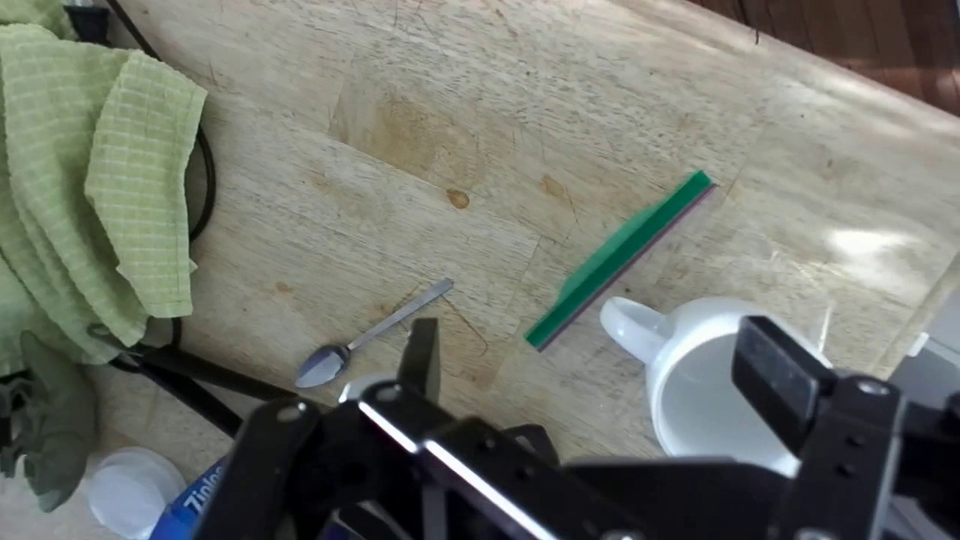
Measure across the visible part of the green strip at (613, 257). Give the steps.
Real size ≈ 16.6 cm
Edges: (526, 341), (703, 172)
Size in the image = √((703 - 526)² + (341 - 172)²) = 245 px
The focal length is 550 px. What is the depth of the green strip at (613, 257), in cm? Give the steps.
Distance = focal length · real size / size in the image = 550 · 16.6 / 245 = 37.3 cm
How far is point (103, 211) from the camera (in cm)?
38.5
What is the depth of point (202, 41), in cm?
39.9
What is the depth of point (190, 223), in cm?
43.2
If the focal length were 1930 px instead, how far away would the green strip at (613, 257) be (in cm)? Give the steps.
Distance = focal length · real size / size in the image = 1930 · 16.6 / 245 = 130.8 cm
